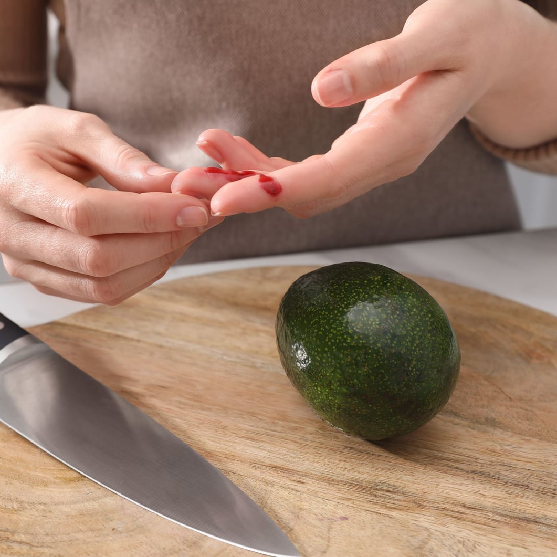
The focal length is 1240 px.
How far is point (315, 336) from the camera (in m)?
0.553
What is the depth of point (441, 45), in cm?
55.9
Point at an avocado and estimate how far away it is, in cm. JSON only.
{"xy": [367, 347], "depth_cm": 53.7}
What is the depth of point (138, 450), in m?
0.558
